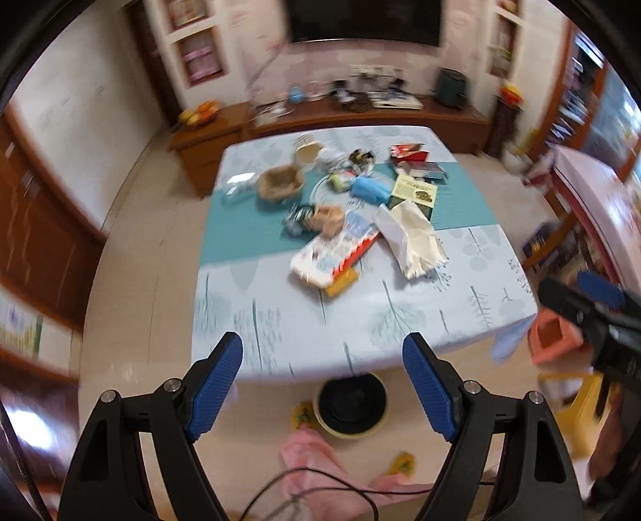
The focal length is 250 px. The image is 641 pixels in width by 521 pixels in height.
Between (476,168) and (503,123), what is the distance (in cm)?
51.1

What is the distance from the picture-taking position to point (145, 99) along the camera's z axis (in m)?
1.871

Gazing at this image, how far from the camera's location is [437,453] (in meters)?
0.718

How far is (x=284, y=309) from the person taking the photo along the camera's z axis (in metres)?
0.400

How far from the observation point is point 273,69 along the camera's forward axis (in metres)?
1.236

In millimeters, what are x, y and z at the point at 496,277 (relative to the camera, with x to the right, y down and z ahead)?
(343, 13, 389)

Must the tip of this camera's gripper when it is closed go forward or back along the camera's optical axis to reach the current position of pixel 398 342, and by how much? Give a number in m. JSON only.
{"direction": "forward", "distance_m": 0.226}

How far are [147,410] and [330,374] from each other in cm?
33.6

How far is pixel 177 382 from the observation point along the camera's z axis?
0.076m

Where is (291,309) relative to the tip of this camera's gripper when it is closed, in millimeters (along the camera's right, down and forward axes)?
(-46, 28, 267)

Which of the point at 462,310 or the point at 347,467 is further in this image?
the point at 347,467

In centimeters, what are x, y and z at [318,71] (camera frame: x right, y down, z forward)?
(-0.8, -138.1, 128.9)

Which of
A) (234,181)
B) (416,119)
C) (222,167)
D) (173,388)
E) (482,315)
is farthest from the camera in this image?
(416,119)

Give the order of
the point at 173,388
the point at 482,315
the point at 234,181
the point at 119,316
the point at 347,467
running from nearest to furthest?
the point at 173,388 → the point at 482,315 → the point at 234,181 → the point at 347,467 → the point at 119,316

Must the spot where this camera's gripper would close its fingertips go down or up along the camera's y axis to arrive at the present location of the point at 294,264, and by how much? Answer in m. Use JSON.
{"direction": "up", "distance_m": 0.045}

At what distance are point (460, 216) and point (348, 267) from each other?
11.51 inches

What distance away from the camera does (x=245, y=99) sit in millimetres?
1322

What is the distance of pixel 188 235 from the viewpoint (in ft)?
4.558

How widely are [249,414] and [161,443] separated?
102.8cm

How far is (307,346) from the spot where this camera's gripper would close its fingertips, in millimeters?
250

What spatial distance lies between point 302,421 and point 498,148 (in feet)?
7.743

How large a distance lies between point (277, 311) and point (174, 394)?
0.330 metres

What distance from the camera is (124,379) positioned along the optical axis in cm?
95.3

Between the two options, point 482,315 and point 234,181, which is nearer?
point 482,315

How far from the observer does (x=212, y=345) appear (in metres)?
0.376

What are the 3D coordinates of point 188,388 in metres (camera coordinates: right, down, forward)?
(-0.049, 0.044, 0.075)

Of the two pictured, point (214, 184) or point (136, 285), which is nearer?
point (136, 285)
